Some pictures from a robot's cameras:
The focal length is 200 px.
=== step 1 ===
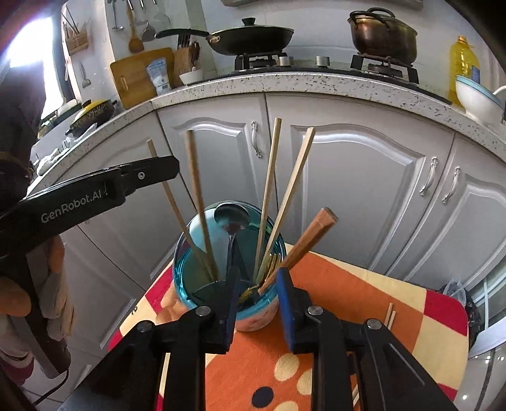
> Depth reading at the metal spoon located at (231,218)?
21.2 centimeters.
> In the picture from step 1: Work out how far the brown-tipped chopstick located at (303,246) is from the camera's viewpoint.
The depth is 11.6 centimeters.
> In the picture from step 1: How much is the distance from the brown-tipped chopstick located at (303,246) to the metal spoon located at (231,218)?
Roughly 11.3 centimeters.
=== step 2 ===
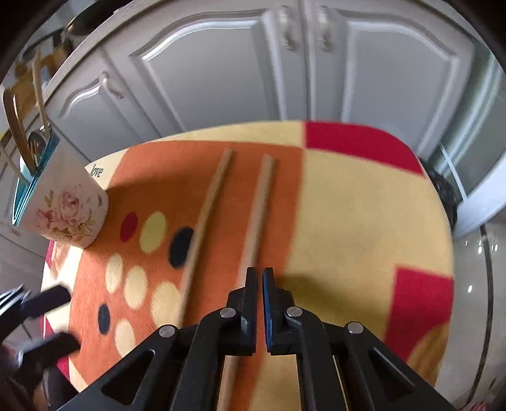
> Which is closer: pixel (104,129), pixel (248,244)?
Pixel (248,244) is nearer.
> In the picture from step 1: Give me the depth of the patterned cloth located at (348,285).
The depth is 26.8 centimeters.
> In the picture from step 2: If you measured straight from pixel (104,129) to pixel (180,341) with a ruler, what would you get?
The distance is about 72.1 centimeters.
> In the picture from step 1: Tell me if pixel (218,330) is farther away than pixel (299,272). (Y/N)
N.
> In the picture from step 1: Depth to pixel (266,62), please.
Approximately 52.5 centimeters.
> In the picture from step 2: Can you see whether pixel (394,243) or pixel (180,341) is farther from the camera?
That would be pixel (394,243).
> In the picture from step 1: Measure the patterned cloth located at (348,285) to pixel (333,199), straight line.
roughly 29.5 centimeters
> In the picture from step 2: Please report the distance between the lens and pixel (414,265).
Looks like 11.1 centimeters.
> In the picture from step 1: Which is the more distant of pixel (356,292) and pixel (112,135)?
Pixel (112,135) is the more distant one.
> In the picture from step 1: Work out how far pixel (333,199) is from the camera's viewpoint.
Looks like 50.4 centimeters.
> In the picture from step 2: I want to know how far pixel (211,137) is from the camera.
Approximately 20.4 centimeters.
